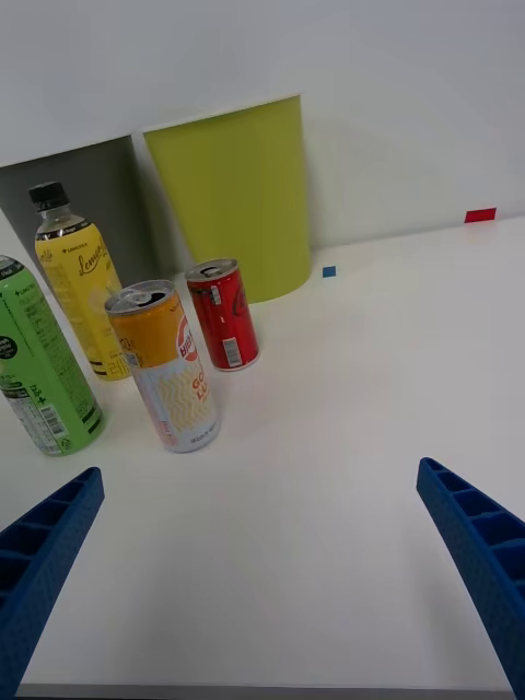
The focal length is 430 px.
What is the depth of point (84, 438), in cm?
38.3
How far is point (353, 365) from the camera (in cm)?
41.0
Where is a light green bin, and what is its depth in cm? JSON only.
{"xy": [235, 194], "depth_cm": 49.6}
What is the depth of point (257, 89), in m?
0.592
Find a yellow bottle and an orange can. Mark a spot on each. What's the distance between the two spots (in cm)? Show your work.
Yellow bottle: pixel (79, 289), depth ≈ 41.8 cm
Orange can: pixel (171, 364), depth ≈ 31.1 cm
Offset across the image ≈ 13.3 cm
Depth offset = 41.8 - 31.1 = 10.7 cm
Total distance = √(offset across the image² + depth offset²) = √(13.3² + 10.7²) = 17.1 cm
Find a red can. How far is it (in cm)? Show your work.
Position in the image: (224, 316)
Edges: (208, 261), (241, 369)
Size in the image = √((241 - 208)² + (369 - 261)²) = 113 px
Actual size ≈ 11.4 cm
Depth = focal length × actual size / size in the image = 430 × 11.4 / 113 = 43.4 cm
